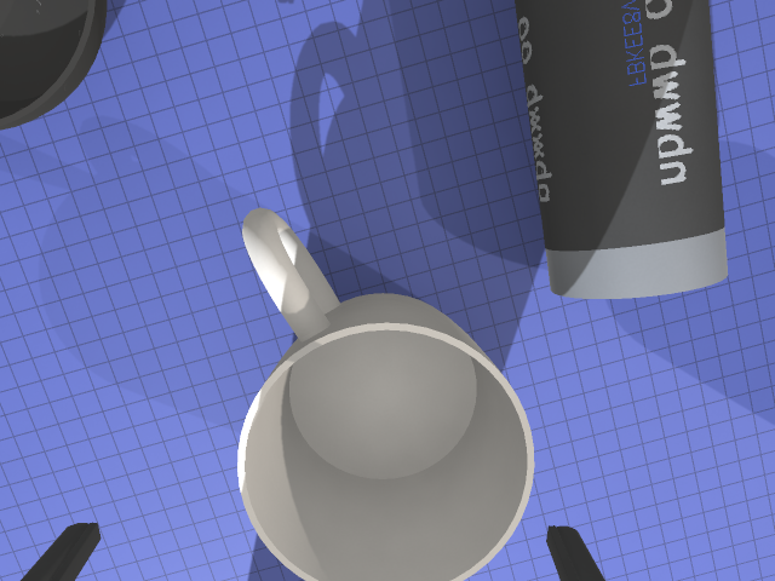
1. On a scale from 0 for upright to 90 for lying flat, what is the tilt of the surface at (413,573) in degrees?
0
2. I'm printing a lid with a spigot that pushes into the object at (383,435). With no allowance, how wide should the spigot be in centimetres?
7.6
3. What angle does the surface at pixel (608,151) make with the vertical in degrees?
60
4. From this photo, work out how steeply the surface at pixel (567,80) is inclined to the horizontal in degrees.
51
